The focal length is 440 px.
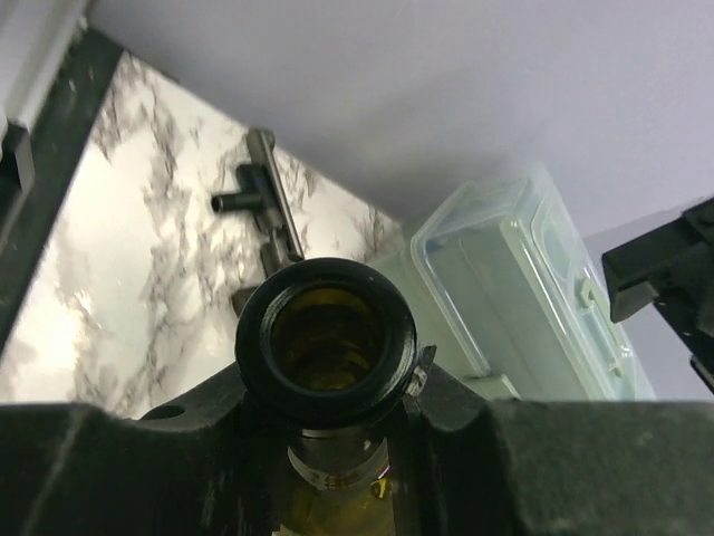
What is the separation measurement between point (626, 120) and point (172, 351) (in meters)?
0.57

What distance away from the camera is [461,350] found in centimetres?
47.1

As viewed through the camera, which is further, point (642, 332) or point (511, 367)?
point (642, 332)

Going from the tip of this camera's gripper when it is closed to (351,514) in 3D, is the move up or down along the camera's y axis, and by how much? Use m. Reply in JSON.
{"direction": "down", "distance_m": 0.056}

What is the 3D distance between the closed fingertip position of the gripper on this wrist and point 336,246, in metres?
0.39

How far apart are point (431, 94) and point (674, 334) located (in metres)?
0.51

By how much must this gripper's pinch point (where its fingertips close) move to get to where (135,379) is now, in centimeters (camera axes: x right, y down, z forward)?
(-16.4, 6.2, 17.9)

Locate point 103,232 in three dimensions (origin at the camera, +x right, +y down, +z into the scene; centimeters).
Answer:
(-20.3, -3.0, 34.2)

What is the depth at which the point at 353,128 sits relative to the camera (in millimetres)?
541

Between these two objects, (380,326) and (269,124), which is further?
(269,124)

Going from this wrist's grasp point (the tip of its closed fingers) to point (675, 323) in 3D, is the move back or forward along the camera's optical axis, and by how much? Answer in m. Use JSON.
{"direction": "forward", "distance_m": 0.095}

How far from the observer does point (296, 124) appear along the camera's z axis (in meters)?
0.54

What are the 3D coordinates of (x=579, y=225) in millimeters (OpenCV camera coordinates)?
(374, -79, 742)

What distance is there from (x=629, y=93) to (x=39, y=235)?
59.3 centimetres

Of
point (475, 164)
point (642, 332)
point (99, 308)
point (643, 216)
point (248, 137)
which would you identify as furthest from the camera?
point (643, 216)

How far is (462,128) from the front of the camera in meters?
0.54

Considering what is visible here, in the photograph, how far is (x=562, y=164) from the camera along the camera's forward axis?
601 mm

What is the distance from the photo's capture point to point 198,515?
0.197 feet

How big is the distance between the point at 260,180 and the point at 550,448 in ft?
1.46

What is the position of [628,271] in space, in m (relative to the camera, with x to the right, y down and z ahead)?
(0.163, 0.000, 0.264)

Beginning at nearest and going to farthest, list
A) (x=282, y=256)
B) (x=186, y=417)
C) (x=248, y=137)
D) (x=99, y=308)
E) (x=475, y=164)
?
(x=186, y=417), (x=99, y=308), (x=282, y=256), (x=248, y=137), (x=475, y=164)

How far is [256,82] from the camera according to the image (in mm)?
480

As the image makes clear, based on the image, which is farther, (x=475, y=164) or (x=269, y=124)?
(x=475, y=164)

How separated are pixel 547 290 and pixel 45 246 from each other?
421mm

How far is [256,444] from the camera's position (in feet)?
0.26

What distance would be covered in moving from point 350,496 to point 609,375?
0.45m

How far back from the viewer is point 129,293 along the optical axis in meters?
0.34
